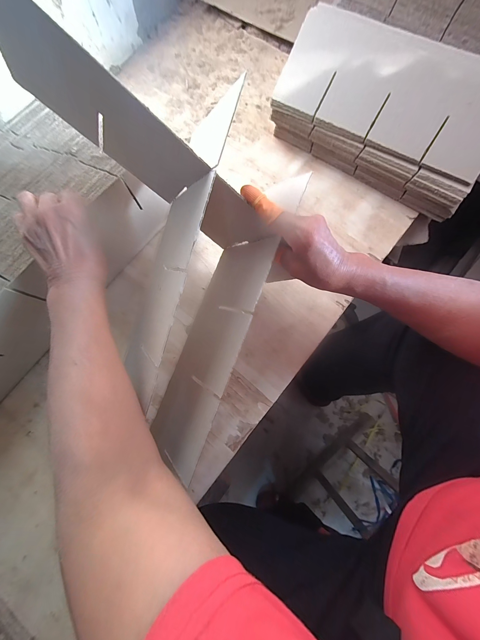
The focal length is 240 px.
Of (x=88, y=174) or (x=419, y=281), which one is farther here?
(x=88, y=174)

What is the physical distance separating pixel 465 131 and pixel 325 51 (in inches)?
10.37

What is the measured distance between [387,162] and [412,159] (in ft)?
0.12

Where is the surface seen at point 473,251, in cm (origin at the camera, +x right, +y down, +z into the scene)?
(57.7, -16.9, 59.3)

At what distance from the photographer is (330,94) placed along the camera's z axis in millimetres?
411

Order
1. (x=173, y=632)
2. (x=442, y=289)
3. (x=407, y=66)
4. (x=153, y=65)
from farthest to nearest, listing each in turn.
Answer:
(x=153, y=65) > (x=407, y=66) > (x=442, y=289) > (x=173, y=632)

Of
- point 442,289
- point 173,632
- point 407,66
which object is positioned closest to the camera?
point 173,632

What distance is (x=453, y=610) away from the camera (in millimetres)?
146

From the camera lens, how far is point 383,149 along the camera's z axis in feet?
1.34

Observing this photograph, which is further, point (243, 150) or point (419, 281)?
point (243, 150)

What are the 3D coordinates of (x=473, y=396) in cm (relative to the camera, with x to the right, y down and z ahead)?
(31.2, 10.2, 32.0)

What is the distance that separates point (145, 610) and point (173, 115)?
0.73 meters

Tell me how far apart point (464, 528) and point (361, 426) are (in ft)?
1.58

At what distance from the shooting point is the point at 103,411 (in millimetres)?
184

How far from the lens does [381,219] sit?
0.45 meters

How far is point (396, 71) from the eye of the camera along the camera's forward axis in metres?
0.39

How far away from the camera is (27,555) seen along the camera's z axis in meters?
0.34

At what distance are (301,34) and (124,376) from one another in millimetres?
593

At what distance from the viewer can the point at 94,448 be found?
0.16 meters

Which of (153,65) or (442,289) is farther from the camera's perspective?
(153,65)

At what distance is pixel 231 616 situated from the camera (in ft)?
0.33

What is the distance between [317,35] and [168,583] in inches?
26.91

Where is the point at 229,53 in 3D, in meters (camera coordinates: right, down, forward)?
(-0.025, -0.612, 0.551)
